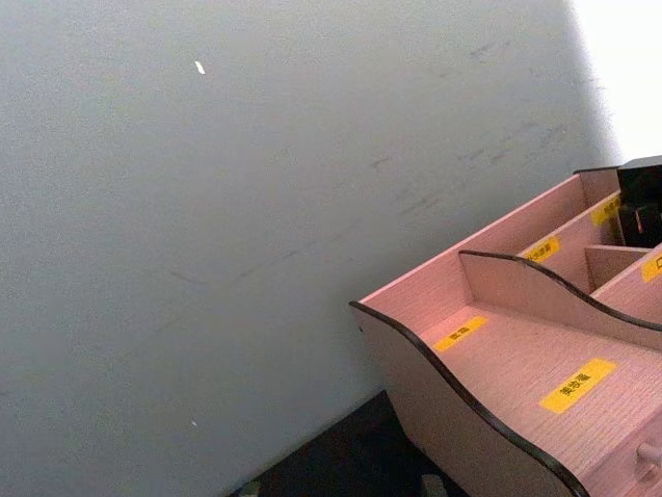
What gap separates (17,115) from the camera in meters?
0.30

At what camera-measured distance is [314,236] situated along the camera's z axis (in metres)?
0.40

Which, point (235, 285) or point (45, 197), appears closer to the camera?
point (45, 197)

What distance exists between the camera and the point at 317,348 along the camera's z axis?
424 millimetres

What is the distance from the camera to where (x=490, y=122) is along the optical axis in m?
0.43

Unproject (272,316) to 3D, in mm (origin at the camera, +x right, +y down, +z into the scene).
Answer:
(-57, 66, 400)

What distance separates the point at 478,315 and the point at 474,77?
0.24 m

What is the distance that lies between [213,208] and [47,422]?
0.762ft

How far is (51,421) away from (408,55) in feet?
1.52

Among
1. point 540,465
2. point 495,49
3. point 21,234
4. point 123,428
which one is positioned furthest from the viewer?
point 495,49

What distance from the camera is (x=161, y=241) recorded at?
1.153 ft

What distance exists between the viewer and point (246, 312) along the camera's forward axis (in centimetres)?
39.1

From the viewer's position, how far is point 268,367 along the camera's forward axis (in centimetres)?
41.0

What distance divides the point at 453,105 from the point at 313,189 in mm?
172

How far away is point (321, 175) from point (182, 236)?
0.451ft

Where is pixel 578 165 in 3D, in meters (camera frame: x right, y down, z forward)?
(0.299, -0.100, 0.489)

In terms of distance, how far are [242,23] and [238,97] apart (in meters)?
0.06

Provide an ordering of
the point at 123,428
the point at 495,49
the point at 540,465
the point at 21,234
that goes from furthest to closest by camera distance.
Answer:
1. the point at 495,49
2. the point at 123,428
3. the point at 21,234
4. the point at 540,465

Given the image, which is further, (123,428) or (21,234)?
(123,428)

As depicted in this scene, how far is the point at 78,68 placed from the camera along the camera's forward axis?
305 millimetres

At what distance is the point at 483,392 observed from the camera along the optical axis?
0.991 ft

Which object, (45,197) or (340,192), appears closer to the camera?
(45,197)

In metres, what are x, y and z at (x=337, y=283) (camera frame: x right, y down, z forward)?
(0.006, 0.035, 0.415)
